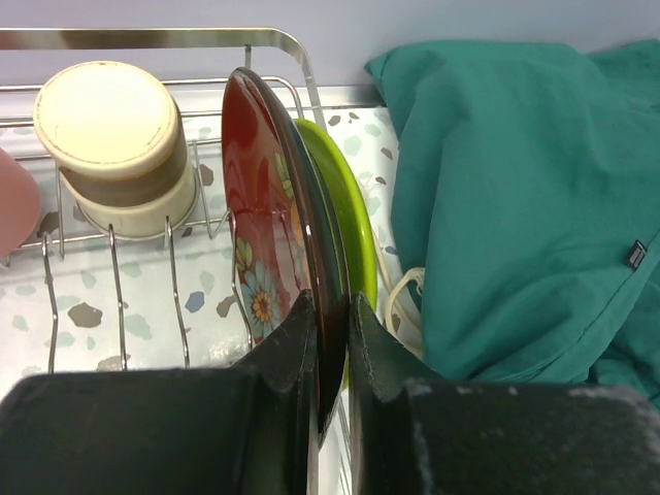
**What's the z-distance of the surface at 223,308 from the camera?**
294 millimetres.

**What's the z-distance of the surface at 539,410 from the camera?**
32 millimetres.

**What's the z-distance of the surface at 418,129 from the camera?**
321 millimetres.

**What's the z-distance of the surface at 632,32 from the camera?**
398 millimetres.

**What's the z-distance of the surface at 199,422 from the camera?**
33 millimetres.

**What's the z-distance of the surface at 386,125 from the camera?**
370 millimetres.

